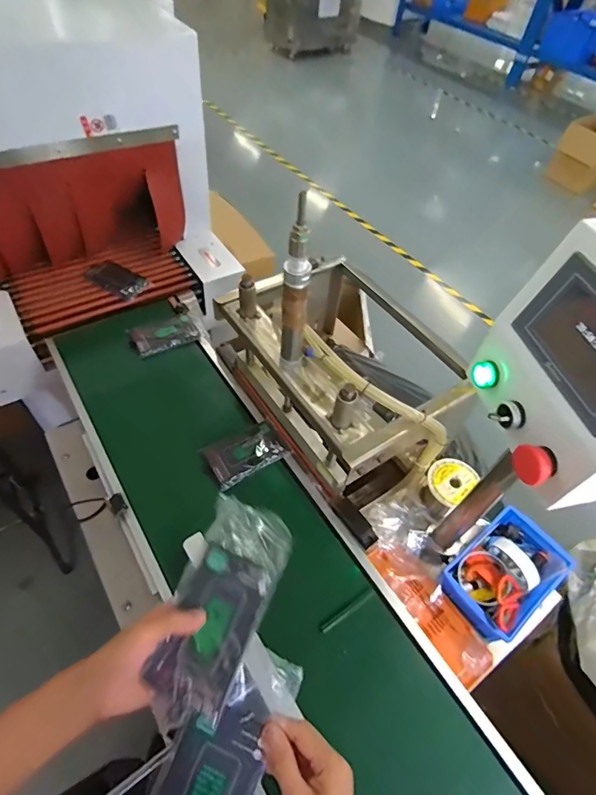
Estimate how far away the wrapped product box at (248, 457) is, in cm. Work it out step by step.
Edge pixels: (210, 472), (275, 434)
Real size ~ 14.1 cm
Size in pixels = sqrt((275 - 210)**2 + (472 - 434)**2) = 75 px
Focal length ~ 420 px
Depth = focal length * real size / size in pixels = 420 * 14.1 / 75 = 79.0 cm
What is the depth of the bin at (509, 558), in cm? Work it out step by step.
Edge pixels: (543, 530), (465, 617)
Real size ~ 20.2 cm
Size in pixels = sqrt((543 - 465)**2 + (617 - 530)**2) = 117 px
Depth = focal length * real size / size in pixels = 420 * 20.2 / 117 = 72.5 cm
